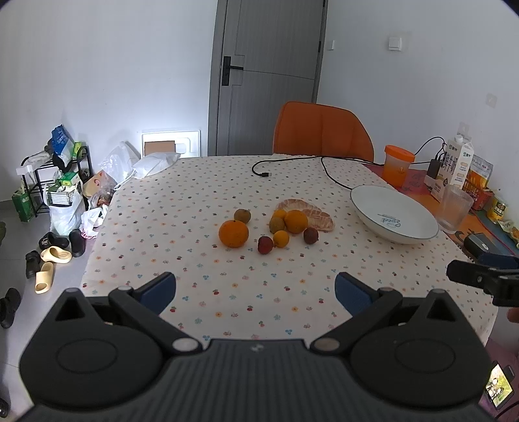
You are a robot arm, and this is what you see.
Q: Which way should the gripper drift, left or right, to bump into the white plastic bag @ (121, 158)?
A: left
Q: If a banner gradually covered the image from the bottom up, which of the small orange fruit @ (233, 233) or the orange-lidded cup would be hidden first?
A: the small orange fruit
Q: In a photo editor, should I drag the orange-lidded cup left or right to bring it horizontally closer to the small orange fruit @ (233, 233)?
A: left
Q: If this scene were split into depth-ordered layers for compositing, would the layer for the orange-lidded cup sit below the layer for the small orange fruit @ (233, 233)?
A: yes
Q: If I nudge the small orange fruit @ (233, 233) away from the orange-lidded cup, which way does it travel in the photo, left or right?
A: left
